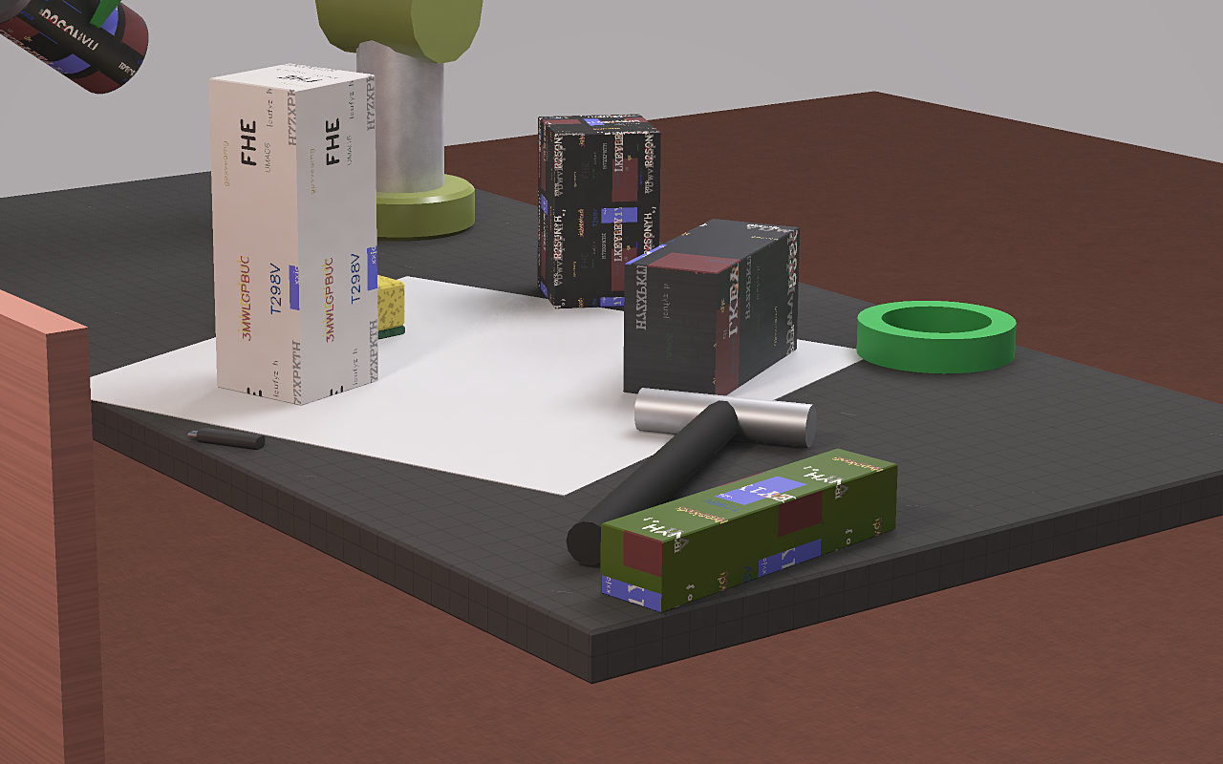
Which is closer to the camera if you compare the box at pixel 746,529 and point 455,163? -> the box at pixel 746,529
How much more depth does point 621,169 have than point 852,518? -> 0.50 meters
Tell me how far into the scene point 709,667 sits, measured from the camera. -> 3.88 meters
